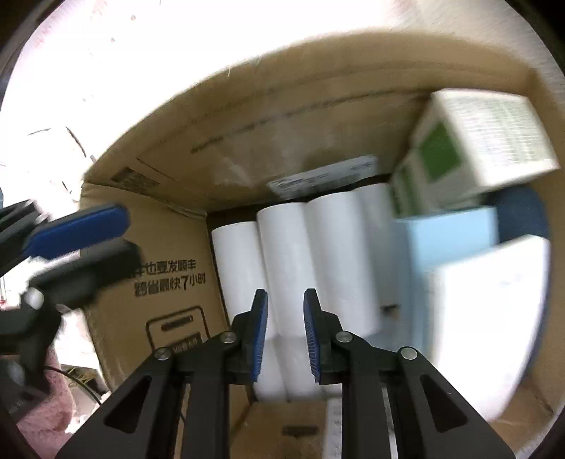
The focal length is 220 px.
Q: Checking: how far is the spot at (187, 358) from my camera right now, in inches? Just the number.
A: 2.8
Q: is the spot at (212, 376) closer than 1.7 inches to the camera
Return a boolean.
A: false
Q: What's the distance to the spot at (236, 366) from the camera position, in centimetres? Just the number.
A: 6.8
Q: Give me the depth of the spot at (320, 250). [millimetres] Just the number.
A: 155
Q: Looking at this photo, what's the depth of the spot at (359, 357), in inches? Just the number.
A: 2.6
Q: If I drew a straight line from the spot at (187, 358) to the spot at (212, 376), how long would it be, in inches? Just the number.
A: 0.8
